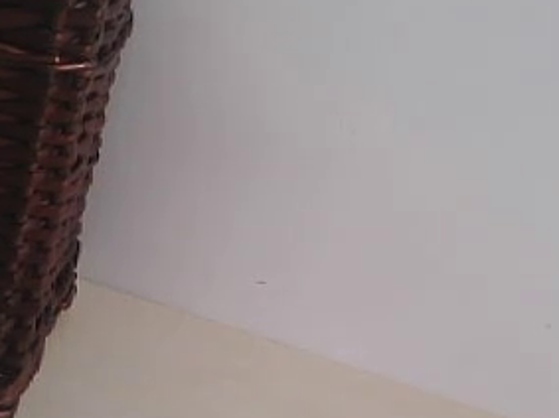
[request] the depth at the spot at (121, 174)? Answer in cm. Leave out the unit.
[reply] 72.7
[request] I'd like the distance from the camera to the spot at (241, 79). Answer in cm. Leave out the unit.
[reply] 68.5
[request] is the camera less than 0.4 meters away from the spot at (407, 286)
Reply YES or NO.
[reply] NO
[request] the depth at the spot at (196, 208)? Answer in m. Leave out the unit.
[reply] 0.723
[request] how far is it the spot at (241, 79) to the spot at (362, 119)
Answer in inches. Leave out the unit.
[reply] 3.5
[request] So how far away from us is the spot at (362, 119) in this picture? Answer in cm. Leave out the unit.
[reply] 67.6
